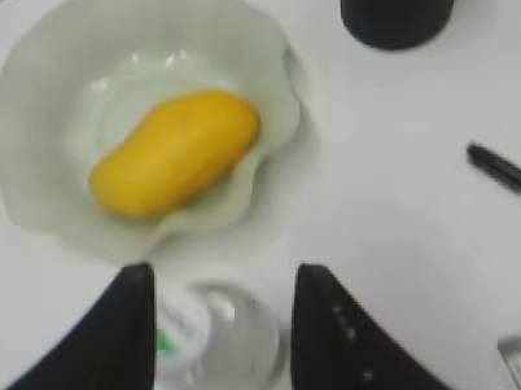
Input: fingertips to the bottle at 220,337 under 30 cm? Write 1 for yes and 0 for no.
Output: 1
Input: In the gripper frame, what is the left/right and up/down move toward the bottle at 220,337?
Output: 0.2 cm right; 8.7 cm down
